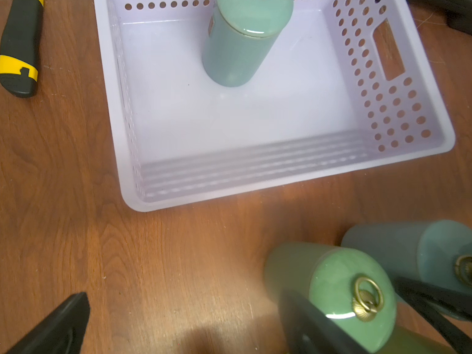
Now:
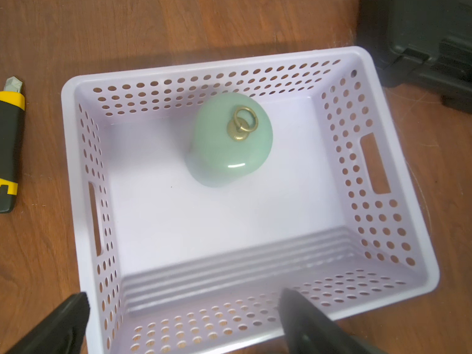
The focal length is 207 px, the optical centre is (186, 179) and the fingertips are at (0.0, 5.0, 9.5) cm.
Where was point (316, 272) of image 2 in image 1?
[330, 168]
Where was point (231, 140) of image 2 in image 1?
out of view
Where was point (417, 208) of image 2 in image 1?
[433, 82]
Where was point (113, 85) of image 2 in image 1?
out of view
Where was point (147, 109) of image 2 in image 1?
[165, 4]
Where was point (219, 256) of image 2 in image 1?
[236, 151]
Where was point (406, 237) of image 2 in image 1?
[421, 110]
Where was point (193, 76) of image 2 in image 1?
out of view
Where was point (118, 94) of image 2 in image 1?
out of view
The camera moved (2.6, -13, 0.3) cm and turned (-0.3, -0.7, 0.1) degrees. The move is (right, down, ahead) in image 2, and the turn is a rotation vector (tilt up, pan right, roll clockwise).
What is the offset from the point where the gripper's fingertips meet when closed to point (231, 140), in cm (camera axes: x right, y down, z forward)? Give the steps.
Match in image 1: out of view, so can't triangulate
Depth by eye ~ 19.4 cm
Right of the camera ~ 4.2 cm
Down from the camera ~ -3.4 cm
Offset = (right, down, depth) - fingertips = (4.2, -3.4, 19.4) - (0.0, 5.0, 9.5) = (4.2, -8.4, 9.9) cm
If I closed now, would that point be between the fingertips? no
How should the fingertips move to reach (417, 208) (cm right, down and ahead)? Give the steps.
Match in image 1: (433, 82)
Lens distortion: small
Without the rotation = (433, 82) rotated by (0.3, 0.7, -0.1) degrees = (440, 79)
Disparity in y = 79 - 208 = -129 px
Pixels from centre = 79 - 179 = -100 px
Depth = (focal length * move down - pixels from centre * move ahead) / disparity = (207 * (-13) - (-100) * 0.3) / (-129) = (-2691 - (-30)) / (-129) = -2661 / (-129) = 20.6 cm
Right of the camera ~ 23.1 cm
Down from the camera ~ 2.7 cm
Offset = (right, down, depth) - fingertips = (23.1, 2.7, 20.6) - (0.0, 5.0, 9.5) = (23.1, -2.3, 11.1) cm
If I closed now, would that point be between the fingertips? no
